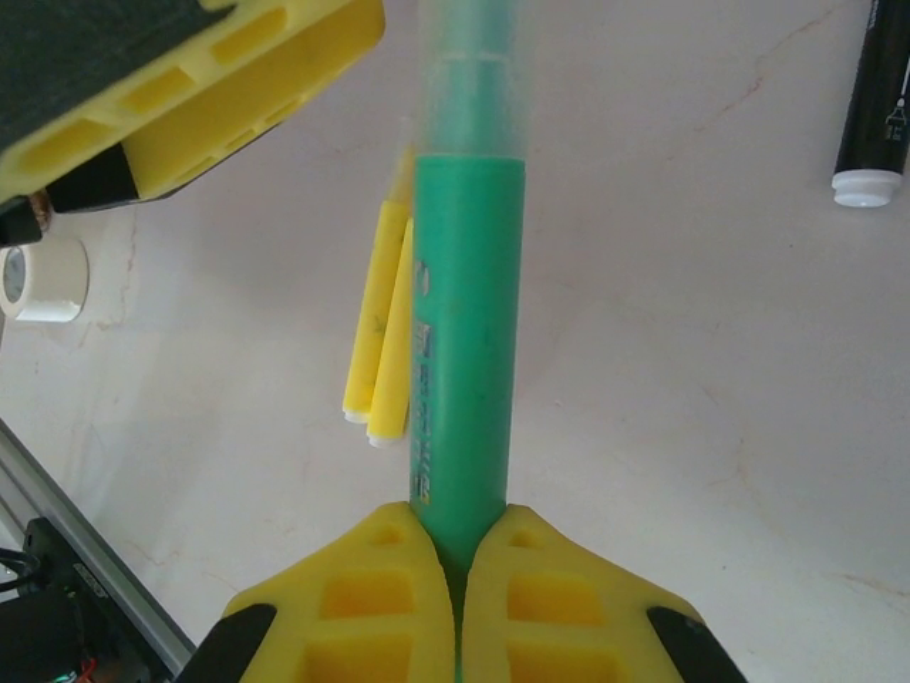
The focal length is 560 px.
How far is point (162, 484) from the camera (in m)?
0.355
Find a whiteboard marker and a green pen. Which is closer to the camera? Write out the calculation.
Whiteboard marker: at (868, 181), depth ≈ 14.8 cm
Green pen: at (472, 121), depth ≈ 7.6 cm
Comparison: 7.6 < 14.8
Closer: green pen
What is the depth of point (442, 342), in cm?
7.8
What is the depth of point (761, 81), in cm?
17.1
